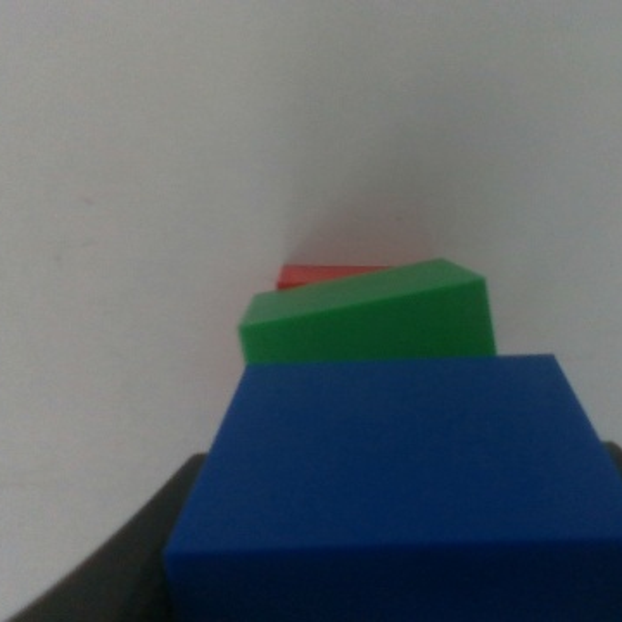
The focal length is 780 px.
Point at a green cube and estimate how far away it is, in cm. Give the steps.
Position in the image: (406, 311)
Endpoints: (243, 315), (487, 306)
Apparent span = √((487 − 243)² + (315 − 306)²) = 244 px
Real span ≈ 5.1 cm
Depth = focal length × real span / apparent span = 780 × 5.1 / 244 = 16.3 cm
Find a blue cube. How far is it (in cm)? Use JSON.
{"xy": [410, 498], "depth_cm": 9.9}
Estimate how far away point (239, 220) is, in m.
0.244
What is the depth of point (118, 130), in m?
0.238
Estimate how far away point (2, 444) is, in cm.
24.8
